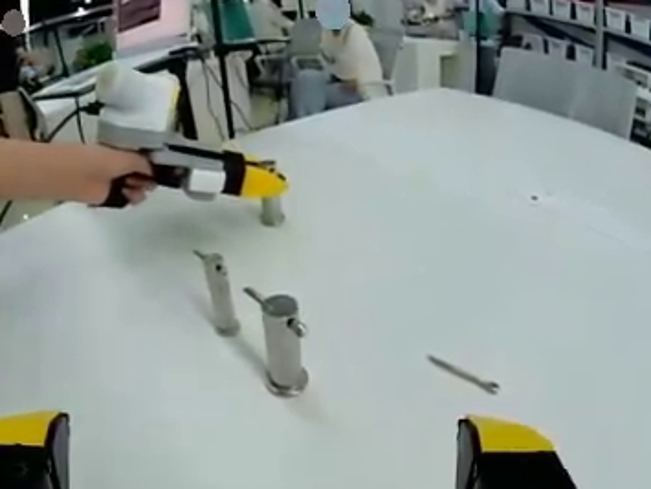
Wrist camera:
How far from the camera would you say pixel 574,288 is?
(A) 29.8 centimeters
(B) 15.5 centimeters
A
How far from the camera would you say pixel 292,262 is?
(A) 34.2 centimeters
(B) 20.7 centimeters
A
How far from the camera would you say pixel 162,438 is?
(A) 19.1 centimeters
(B) 26.9 centimeters
A
How far from the camera would you say pixel 17,396 is?
(A) 19.9 centimeters
(B) 36.0 centimeters
A
How far from the camera would you say pixel 217,310 is?
(A) 13.6 centimeters
(B) 25.5 centimeters
(C) 48.1 centimeters
B
